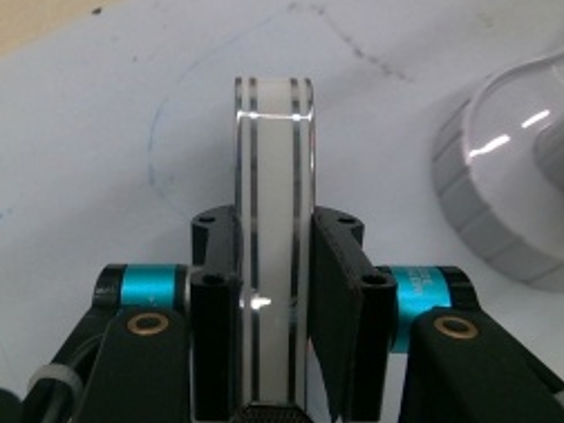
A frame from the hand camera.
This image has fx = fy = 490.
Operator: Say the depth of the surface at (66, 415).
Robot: 58 millimetres
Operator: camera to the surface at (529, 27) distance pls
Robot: 157 millimetres
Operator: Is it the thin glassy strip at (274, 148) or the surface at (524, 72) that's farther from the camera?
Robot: the surface at (524, 72)
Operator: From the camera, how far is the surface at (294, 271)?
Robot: 91 millimetres
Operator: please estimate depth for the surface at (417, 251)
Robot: 127 millimetres
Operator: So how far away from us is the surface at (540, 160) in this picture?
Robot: 122 millimetres
